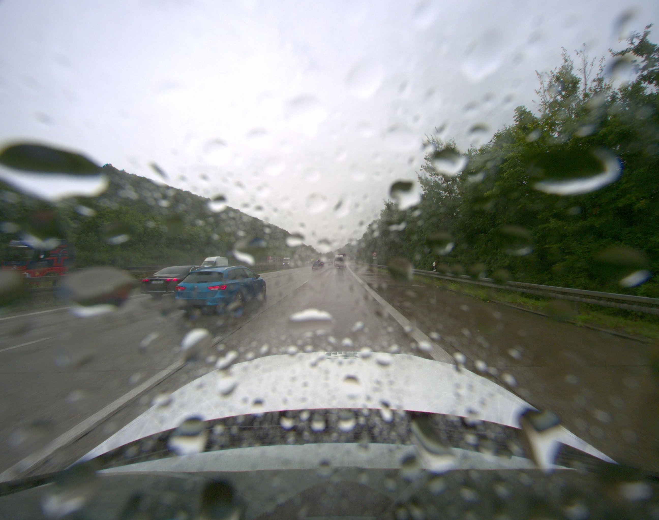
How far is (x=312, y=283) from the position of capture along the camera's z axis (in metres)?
16.5

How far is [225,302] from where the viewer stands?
6812 mm

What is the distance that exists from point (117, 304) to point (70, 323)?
332cm

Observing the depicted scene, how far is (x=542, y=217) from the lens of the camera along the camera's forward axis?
43.2 feet

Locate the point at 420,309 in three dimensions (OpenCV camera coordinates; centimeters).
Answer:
(255, 149, 730)

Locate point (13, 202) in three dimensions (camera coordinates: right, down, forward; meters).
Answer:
(-36.60, -6.28, 28.14)

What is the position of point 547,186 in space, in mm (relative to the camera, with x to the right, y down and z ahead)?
(10986, -3648, 12685)

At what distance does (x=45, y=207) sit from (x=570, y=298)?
168 feet

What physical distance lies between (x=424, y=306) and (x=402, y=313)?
4.71 feet

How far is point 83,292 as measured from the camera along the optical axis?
37.9 feet

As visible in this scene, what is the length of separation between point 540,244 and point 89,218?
55515 mm

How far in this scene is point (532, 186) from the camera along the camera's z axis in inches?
496

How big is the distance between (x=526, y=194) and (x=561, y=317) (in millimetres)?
11808

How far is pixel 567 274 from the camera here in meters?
10.2

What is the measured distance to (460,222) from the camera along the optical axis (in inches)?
705

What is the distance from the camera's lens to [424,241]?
25.0 m

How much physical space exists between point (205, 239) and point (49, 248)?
5011cm

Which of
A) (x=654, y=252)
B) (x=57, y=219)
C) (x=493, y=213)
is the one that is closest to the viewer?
(x=654, y=252)

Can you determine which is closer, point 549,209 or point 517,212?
point 549,209

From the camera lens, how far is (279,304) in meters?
8.57

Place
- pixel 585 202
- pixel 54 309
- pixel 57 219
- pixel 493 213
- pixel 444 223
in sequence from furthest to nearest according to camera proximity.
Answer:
pixel 57 219 > pixel 444 223 > pixel 493 213 > pixel 585 202 > pixel 54 309

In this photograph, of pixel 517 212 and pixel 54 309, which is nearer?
pixel 54 309

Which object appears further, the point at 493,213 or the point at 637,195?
the point at 493,213
